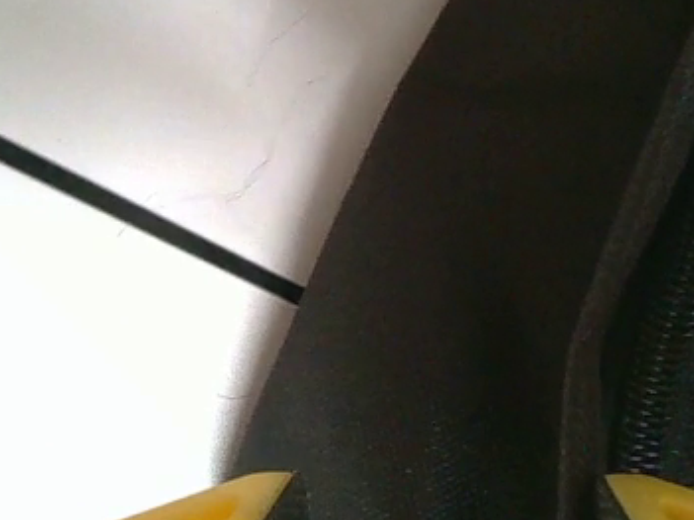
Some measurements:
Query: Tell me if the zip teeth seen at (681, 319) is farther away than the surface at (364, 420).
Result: No.
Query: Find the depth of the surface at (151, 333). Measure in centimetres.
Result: 15.4
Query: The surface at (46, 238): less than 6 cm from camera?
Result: No.
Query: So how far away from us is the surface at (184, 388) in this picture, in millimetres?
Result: 159
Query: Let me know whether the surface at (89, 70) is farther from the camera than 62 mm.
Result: Yes.
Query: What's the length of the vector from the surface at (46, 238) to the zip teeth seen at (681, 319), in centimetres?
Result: 10.6
